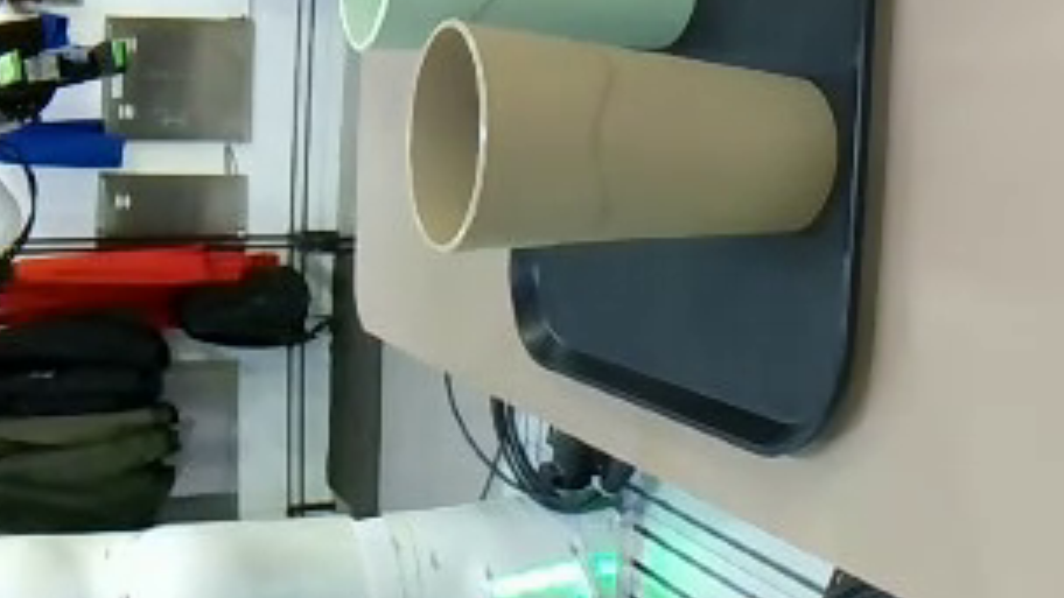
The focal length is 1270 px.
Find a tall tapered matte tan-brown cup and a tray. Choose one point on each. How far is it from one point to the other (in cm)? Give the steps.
Tall tapered matte tan-brown cup: at (544, 141), depth ≈ 43.4 cm
Tray: at (722, 333), depth ≈ 58.8 cm
Gap across the image ≈ 9.8 cm
Depth gap = 58.8 - 43.4 = 15.4 cm
Total distance = √(gap across the image² + depth gap²) = √(9.8² + 15.4²) = 18.3 cm
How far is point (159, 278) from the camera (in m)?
3.929
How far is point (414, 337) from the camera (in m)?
1.017
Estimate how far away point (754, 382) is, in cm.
56.5
